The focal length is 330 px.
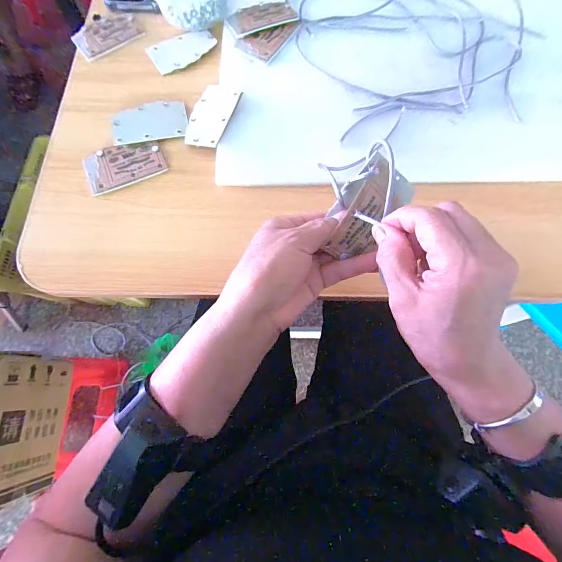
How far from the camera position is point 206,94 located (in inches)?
15.47

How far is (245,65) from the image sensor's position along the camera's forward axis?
15.89 inches

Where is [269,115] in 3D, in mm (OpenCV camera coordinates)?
(-13, -188, 374)

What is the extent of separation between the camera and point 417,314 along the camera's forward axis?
20.2 centimetres

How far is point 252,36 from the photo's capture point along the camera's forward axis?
16.45 inches

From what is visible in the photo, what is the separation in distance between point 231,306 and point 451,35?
0.454 m

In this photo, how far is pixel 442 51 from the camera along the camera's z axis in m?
0.403

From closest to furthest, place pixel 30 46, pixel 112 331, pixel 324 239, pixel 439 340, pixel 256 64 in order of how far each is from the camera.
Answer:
pixel 439 340 → pixel 324 239 → pixel 256 64 → pixel 112 331 → pixel 30 46

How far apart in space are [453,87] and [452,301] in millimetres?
328

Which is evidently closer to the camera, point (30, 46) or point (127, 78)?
point (127, 78)

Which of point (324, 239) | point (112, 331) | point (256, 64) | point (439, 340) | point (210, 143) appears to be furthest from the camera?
point (112, 331)

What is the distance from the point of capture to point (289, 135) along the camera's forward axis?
371mm

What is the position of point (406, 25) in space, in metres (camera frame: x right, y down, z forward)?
(0.161, -0.327, 0.420)

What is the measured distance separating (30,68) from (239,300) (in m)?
1.676

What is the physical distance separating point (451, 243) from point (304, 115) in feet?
0.864

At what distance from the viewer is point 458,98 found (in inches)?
14.89

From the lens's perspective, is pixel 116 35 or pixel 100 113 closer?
pixel 100 113

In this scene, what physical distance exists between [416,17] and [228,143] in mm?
310

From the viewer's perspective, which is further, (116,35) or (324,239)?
(116,35)

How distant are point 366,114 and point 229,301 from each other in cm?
28.5

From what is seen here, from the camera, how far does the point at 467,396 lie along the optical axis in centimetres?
21.2

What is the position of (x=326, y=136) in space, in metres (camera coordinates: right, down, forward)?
(0.052, -0.163, 0.369)

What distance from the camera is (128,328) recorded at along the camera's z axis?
1.026 metres
